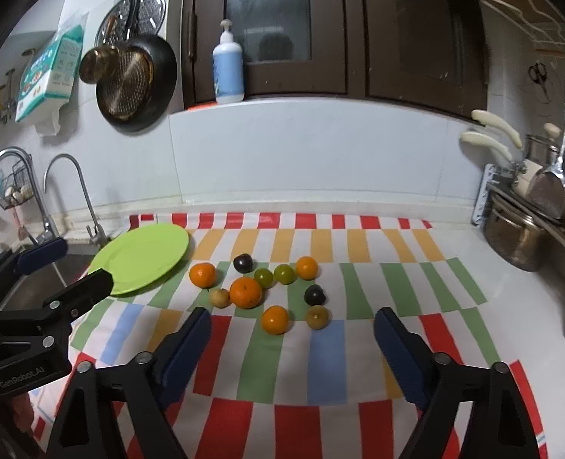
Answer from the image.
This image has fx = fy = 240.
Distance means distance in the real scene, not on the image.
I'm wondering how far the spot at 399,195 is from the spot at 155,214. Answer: about 563 mm
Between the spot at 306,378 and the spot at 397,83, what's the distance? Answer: about 568 mm
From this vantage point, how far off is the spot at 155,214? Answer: about 507 mm
